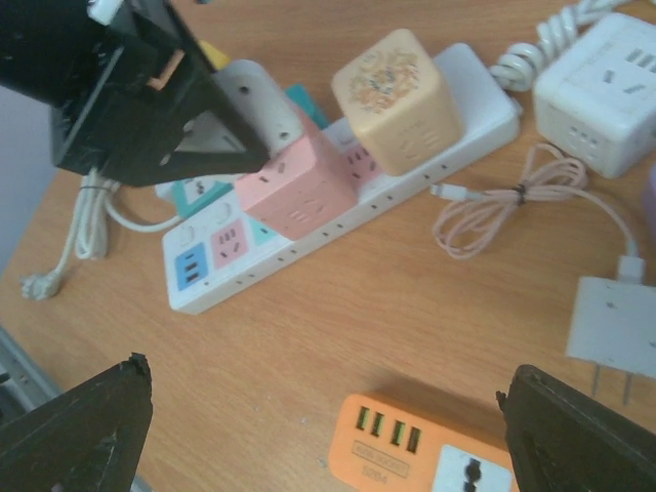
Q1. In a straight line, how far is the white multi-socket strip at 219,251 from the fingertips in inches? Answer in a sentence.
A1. The Euclidean distance from the gripper fingertips to the white multi-socket strip at 219,251 is 9.9 inches.

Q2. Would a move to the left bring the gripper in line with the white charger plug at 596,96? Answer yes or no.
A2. No

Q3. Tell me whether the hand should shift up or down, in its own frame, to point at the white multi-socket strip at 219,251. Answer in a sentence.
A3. To aim directly at the white multi-socket strip at 219,251, the end effector must shift, in its own frame, down.

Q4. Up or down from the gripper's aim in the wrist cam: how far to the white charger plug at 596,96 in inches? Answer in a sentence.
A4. In the wrist camera image, the vertical offset of the white charger plug at 596,96 from the gripper's pointing line is 2.0 inches up.

